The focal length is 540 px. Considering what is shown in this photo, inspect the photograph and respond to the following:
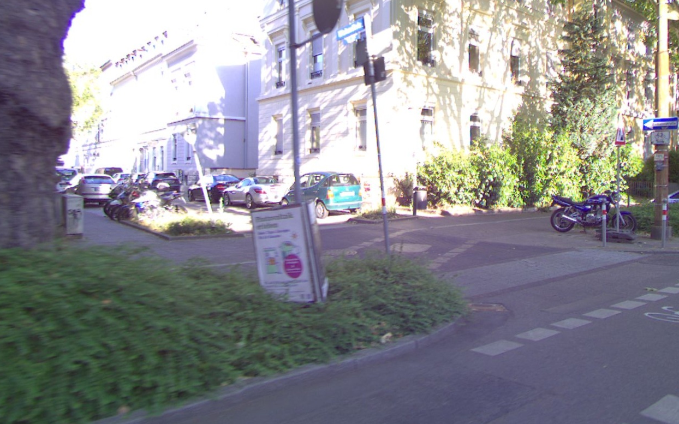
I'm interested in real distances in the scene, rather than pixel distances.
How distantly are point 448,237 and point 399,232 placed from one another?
4.64 feet

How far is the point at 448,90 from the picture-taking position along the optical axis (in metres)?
23.3

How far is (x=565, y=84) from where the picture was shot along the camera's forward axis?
24392mm

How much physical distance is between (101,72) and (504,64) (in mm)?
55234

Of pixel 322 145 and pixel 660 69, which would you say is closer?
pixel 322 145

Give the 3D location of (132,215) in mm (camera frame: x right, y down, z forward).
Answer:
(-6189, 76, 16598)

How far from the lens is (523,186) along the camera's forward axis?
2122 cm

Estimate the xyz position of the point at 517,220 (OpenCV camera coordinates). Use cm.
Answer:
(569, 26, 1711)

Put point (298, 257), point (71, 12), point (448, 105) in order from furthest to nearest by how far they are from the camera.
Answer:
point (448, 105), point (298, 257), point (71, 12)

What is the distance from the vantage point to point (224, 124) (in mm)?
40509

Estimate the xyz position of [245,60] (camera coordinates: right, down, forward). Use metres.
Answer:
(-7.13, -11.12, 40.92)

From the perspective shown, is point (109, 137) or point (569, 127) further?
point (109, 137)

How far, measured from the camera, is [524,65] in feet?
89.2

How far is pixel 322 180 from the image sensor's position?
18.8 m

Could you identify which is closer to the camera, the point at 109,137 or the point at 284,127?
the point at 284,127

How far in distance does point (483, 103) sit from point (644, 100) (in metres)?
18.8

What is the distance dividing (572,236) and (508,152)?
7024mm

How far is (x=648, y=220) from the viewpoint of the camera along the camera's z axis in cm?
1427

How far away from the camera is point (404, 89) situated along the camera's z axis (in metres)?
21.5

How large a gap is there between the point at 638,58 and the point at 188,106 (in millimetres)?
32526

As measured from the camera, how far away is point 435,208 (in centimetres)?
1922

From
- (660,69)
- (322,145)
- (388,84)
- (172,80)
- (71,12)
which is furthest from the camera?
(172,80)

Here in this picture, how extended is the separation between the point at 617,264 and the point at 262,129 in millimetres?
23597
